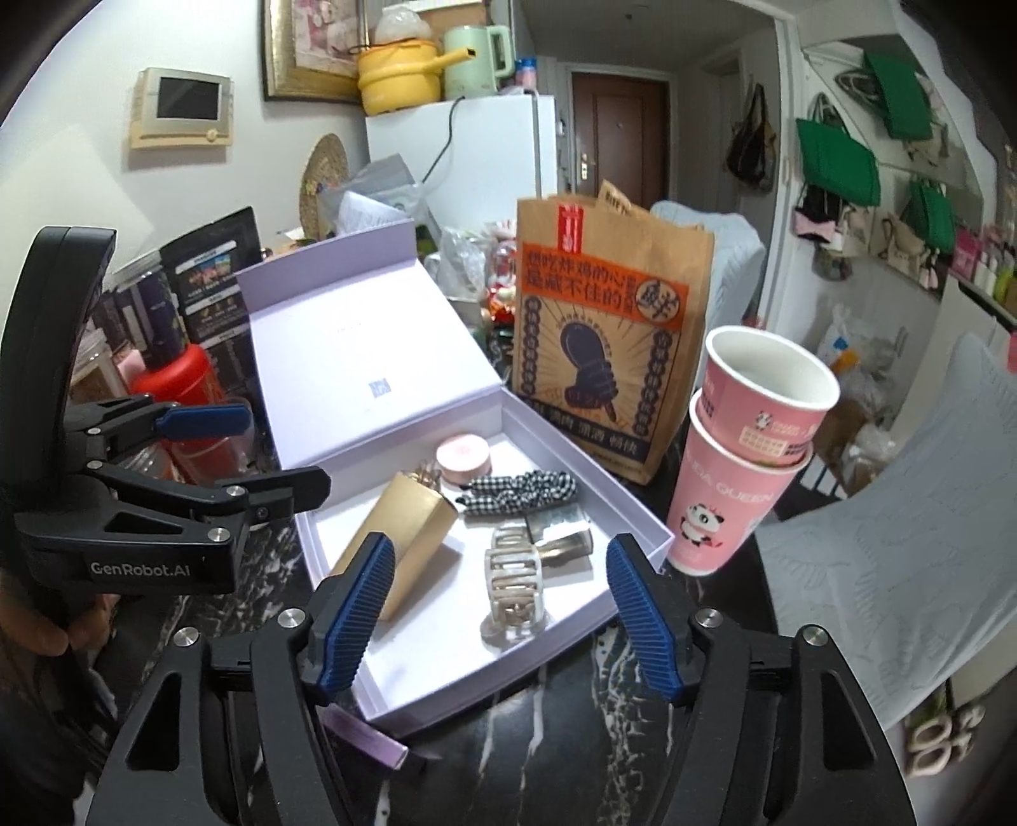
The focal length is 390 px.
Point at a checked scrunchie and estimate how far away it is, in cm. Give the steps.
Location: (522, 493)
Endpoints: (513, 476), (519, 516)
Span in pixels = sqrt((519 - 513)^2 + (516 - 476)^2) = 40 px
Physical span: about 3.4 cm
Depth = focal length * physical span / span in pixels = 390 * 3.4 / 40 = 33.1 cm
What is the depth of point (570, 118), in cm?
271.8
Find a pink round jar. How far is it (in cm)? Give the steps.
Location: (463, 459)
Endpoints: (440, 469), (489, 446)
Span in pixels = sqrt((489 - 440)^2 + (469 - 446)^2) = 54 px
Physical span: about 5.0 cm
Depth = focal length * physical span / span in pixels = 390 * 5.0 / 54 = 36.1 cm
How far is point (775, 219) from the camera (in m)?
1.287
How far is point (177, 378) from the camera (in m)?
0.289
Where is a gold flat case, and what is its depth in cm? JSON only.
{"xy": [407, 541], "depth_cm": 25.2}
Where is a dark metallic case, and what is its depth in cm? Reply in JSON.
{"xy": [563, 537], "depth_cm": 28.1}
